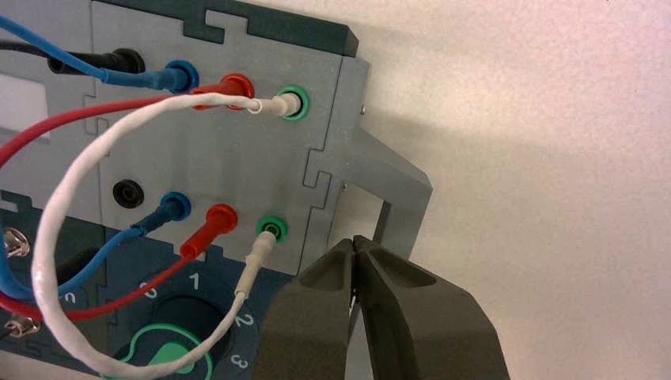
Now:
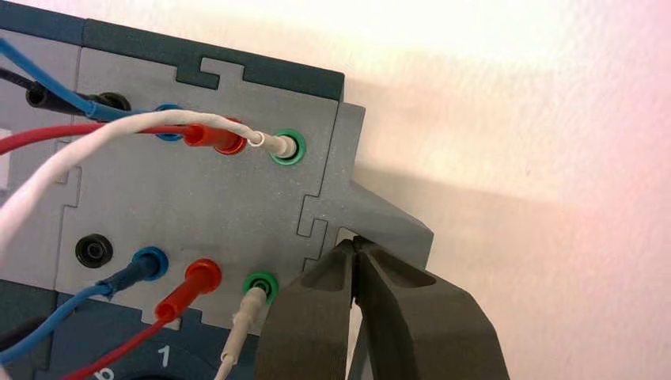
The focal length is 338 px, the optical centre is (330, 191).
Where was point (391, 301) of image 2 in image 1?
on the gripper
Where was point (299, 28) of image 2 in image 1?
out of view
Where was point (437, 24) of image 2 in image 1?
out of view
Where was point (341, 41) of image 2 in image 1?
out of view
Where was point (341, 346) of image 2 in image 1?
on the gripper
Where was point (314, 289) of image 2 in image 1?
on the gripper
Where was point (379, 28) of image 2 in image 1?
out of view
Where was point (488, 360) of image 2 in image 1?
on the gripper
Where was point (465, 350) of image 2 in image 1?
on the gripper
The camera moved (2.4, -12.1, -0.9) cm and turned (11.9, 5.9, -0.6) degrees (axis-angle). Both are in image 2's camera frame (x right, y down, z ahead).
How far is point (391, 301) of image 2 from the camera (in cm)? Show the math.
Match in image 1: it moves with the camera, so can't triangulate
Depth by eye ≈ 8.3 cm
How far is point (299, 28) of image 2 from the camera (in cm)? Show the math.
Match in image 1: out of view, so can't triangulate
Depth by eye ≈ 18.1 cm
